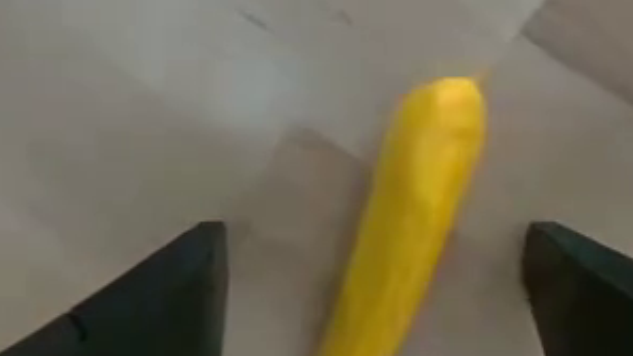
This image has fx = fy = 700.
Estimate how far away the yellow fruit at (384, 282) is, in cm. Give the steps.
Real size ≈ 1.1 cm
Edges: (348, 269), (420, 296)
Size in pixels = √((420 − 348)² + (296 − 269)²) = 77 px
Distance from the camera = focal length × real size / size in pixels = 700 × 1.1 / 77 = 10.0 cm
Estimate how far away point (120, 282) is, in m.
0.084
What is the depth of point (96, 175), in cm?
10.7
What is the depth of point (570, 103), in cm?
10.4
